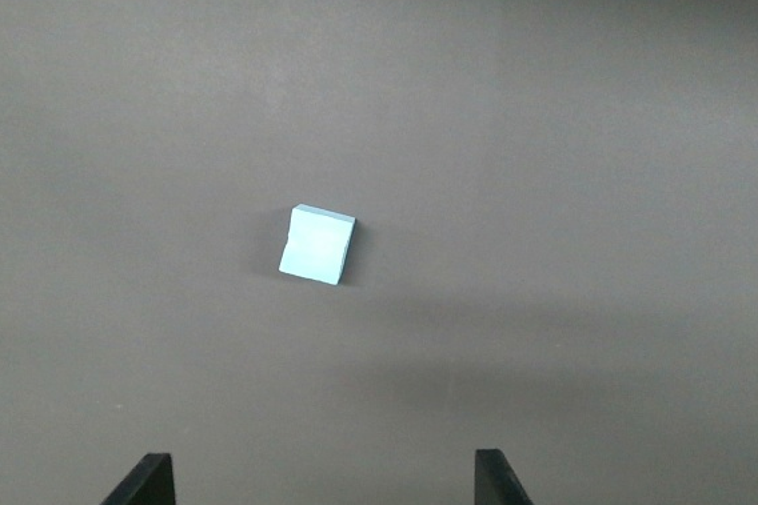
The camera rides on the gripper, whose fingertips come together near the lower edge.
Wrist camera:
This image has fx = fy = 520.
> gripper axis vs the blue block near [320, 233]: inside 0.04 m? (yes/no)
No
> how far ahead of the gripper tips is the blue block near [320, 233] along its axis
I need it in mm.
About 324 mm along the axis.
